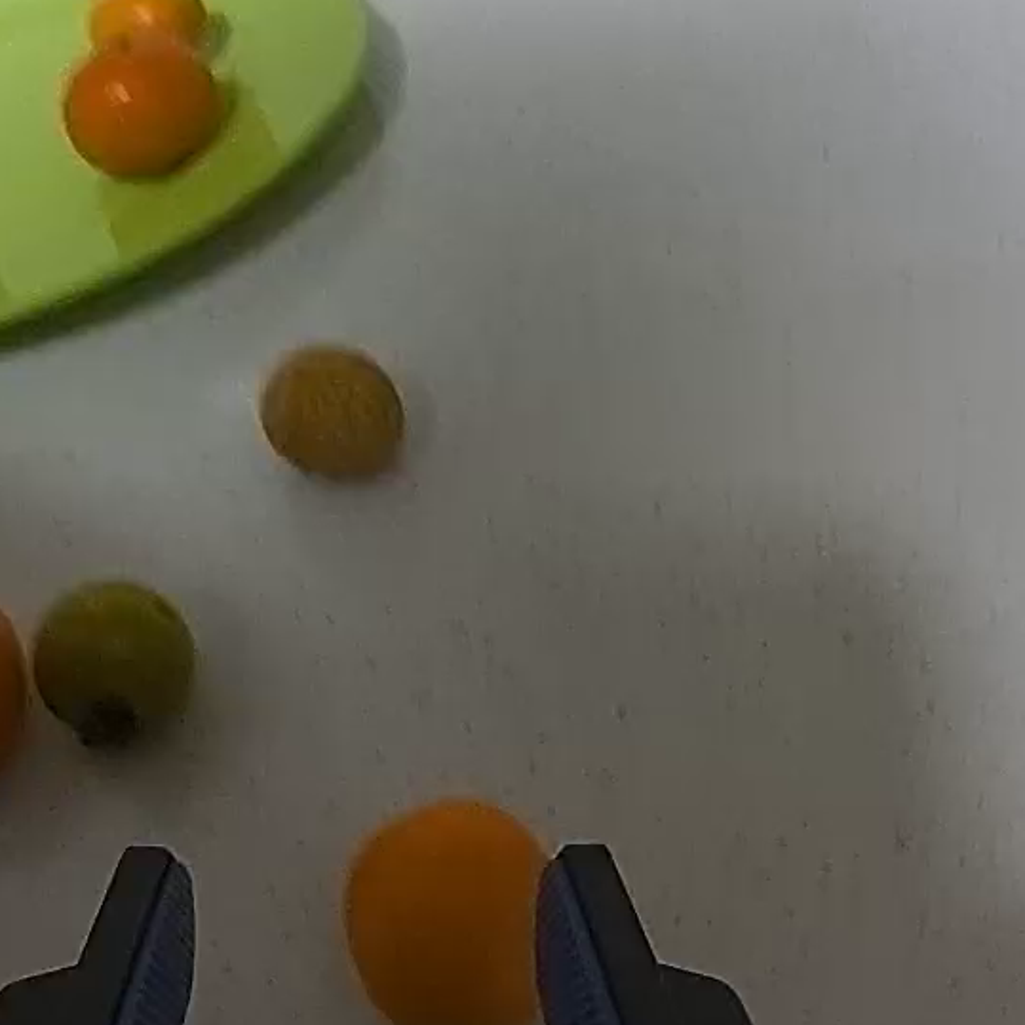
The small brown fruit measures 2.9 centimetres across.
